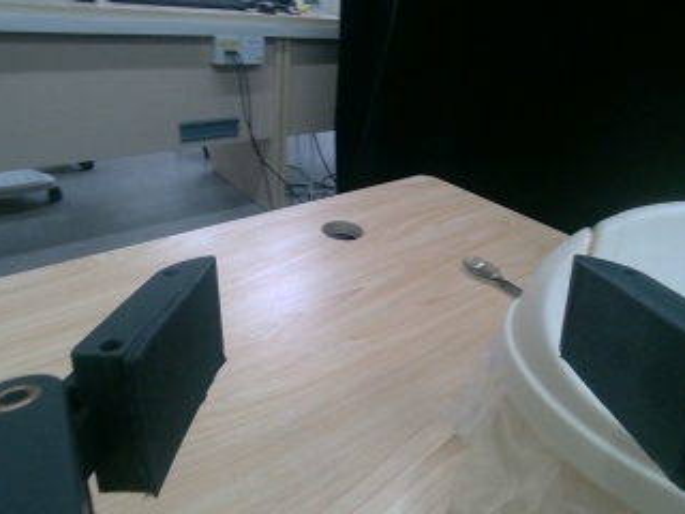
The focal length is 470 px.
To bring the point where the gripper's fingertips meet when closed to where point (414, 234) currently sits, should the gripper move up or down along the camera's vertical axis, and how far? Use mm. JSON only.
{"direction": "up", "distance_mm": 34}

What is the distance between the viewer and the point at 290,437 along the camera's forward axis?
29.7 centimetres

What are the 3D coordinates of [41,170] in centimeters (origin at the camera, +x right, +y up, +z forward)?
(-124.0, 35.8, 191.2)

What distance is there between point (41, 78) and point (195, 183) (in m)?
0.843

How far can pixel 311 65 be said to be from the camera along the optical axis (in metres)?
1.641

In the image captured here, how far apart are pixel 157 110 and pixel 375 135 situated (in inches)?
26.94

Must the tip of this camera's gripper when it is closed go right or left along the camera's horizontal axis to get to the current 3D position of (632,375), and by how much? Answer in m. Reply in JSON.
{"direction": "right", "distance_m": 0.040}

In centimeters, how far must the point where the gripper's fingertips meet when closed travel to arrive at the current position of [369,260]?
38.4

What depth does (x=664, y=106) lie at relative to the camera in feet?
3.409

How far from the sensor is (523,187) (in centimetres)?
137.5

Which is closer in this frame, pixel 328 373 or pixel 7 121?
pixel 328 373

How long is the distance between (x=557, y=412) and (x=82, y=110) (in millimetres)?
1452

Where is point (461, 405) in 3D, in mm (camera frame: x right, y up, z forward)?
(86, -107, 333)

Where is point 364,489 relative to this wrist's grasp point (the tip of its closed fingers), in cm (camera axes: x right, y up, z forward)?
(0.3, -12.9, 15.8)

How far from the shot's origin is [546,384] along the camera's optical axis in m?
0.166

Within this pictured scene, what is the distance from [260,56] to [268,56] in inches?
1.48

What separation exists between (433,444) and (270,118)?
150.3 centimetres

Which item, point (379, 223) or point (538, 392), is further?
point (379, 223)

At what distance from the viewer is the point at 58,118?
4.131 feet

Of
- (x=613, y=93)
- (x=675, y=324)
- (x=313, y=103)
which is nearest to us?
(x=675, y=324)

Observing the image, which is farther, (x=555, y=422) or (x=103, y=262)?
(x=103, y=262)

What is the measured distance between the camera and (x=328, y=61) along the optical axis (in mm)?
1674

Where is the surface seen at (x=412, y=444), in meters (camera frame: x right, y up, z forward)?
(0.045, -0.122, 0.301)

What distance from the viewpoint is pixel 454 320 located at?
42.0 centimetres

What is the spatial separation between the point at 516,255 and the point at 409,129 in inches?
45.05

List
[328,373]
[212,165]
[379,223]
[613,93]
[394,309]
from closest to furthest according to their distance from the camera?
[328,373] < [394,309] < [379,223] < [613,93] < [212,165]

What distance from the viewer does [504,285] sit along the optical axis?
475mm
